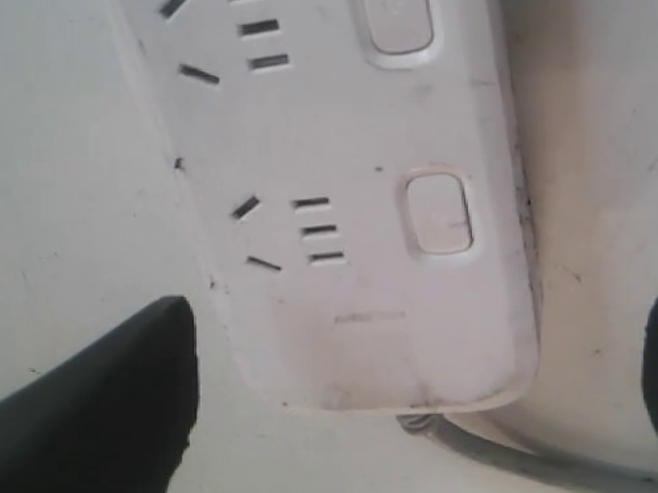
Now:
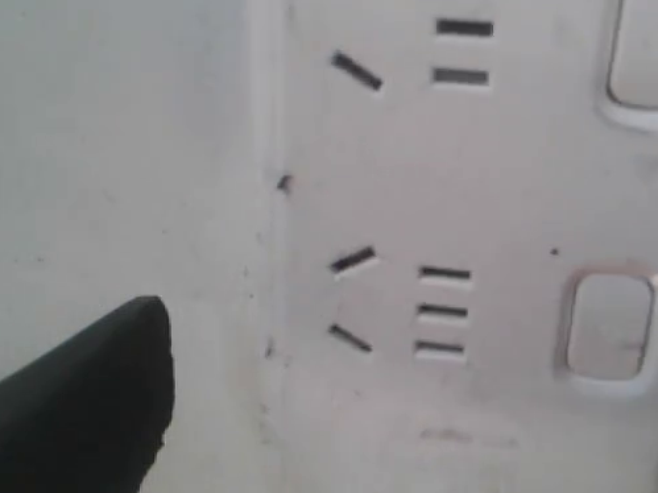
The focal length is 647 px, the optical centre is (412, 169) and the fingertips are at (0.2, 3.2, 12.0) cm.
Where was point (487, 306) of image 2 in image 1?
[349, 220]
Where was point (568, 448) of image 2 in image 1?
[438, 307]
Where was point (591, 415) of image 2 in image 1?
[446, 280]
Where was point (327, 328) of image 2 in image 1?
[245, 260]
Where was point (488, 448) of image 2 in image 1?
[385, 321]
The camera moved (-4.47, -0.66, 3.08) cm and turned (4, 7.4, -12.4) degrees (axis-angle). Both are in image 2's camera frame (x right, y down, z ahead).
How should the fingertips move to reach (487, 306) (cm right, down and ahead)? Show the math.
Match in image 1: (349, 220)
Lens distortion: small
Without the rotation = (349, 220) rotated by (-4, -7.4, 12.4) degrees = (248, 243)
Disparity in x = 248 - 487 = -239 px
Pixels from centre = 248 - 412 = -164 px
Depth = (focal length * move right - pixels from centre * move ahead) / disparity = (647 * (-4.47) - (-164) * 3.08) / (-239) = (-2892.09 - (-505.12)) / (-239) = -2386.97 / (-239) = 10.0 cm
Right of the camera = (x - centre x) * depth / focal length = (487 - 412) * 10.0 / 647 = 1.2 cm
Down from the camera = (y - centre y) * depth / focal length = (306 - 169) * 10.0 / 647 = 2.1 cm
From the fingertips = (right, down, depth) - fingertips = (1.2, 2.1, 10.0) - (0.2, 3.2, 12.0) = (1.0, -1.1, -2.0) cm
Is that point where the fingertips would close? maybe
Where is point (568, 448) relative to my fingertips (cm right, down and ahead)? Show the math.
Match in image 1: (438, 307)
Lens distortion: small
Without the rotation = (438, 307) rotated by (-4, -7.4, 12.4) degrees = (319, 349)
Disparity in x = 319 - 568 = -249 px
Pixels from centre = 319 - 412 = -93 px
Depth = (focal length * move right - pixels from centre * move ahead) / disparity = (647 * (-4.47) - (-93) * 3.08) / (-249) = (-2892.09 - (-286.44)) / (-249) = -2605.65 / (-249) = 10.5 cm
Right of the camera = (x - centre x) * depth / focal length = (568 - 412) * 10.5 / 647 = 2.5 cm
Down from the camera = (y - centre y) * depth / focal length = (448 - 169) * 10.5 / 647 = 4.5 cm
From the fingertips = (right, down, depth) - fingertips = (2.5, 4.5, 10.5) - (0.2, 3.2, 12.0) = (2.3, 1.3, -1.5) cm
Is that point where the fingertips would close? maybe
